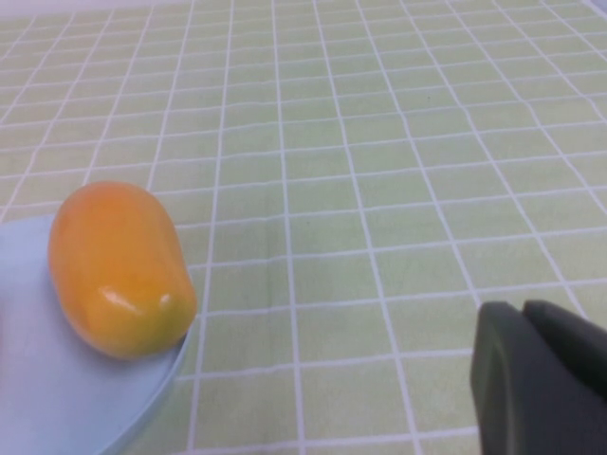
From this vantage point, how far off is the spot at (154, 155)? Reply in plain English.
Its depth is about 43.3 cm.
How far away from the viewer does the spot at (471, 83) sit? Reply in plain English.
I'd say 48.9 cm.
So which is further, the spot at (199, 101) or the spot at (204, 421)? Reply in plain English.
My answer is the spot at (199, 101).
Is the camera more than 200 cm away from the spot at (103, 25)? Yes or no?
no
